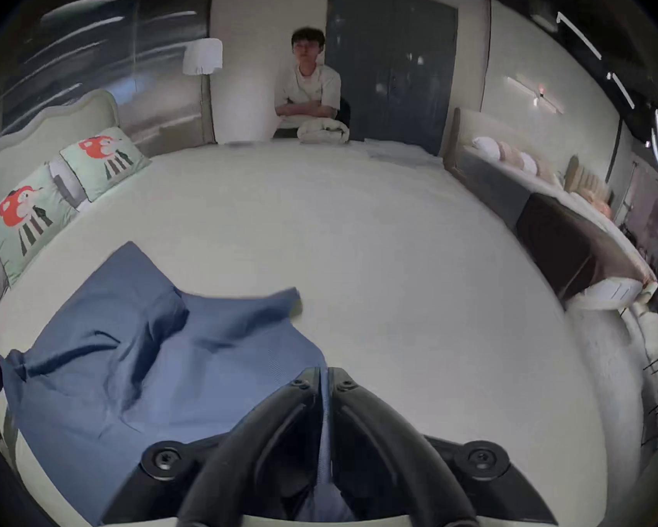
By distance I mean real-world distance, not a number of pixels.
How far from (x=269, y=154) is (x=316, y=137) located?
0.757ft

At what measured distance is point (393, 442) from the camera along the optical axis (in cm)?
5.2

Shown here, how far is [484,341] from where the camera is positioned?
0.197 metres

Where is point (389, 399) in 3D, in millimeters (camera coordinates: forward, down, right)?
(155, 112, 51)

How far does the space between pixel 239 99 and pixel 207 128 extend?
0.487m

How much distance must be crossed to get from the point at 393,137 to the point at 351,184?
228.7 cm

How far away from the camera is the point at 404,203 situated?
1.439 ft

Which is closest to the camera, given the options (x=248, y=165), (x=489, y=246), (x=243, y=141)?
(x=489, y=246)

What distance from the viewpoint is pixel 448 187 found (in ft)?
1.870

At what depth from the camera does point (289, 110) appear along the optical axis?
1.168 meters

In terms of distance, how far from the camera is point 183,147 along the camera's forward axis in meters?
1.723

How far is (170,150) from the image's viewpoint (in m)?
1.563

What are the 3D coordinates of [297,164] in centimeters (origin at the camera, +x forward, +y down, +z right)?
(61.5, -29.8, -9.4)

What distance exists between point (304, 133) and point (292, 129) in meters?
0.491

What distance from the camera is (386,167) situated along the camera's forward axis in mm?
637

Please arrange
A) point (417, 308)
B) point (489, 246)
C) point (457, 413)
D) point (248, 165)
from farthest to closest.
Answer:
point (248, 165) → point (489, 246) → point (417, 308) → point (457, 413)

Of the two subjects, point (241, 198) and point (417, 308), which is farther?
point (241, 198)

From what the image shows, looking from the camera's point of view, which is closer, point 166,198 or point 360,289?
point 360,289

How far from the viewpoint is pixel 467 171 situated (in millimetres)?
1856

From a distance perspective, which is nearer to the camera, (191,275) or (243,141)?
(191,275)

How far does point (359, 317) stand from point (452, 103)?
113.59 inches

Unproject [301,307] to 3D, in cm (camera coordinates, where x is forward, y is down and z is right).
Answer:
(22.5, 4.6, -2.9)

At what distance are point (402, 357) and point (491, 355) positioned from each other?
0.110 meters
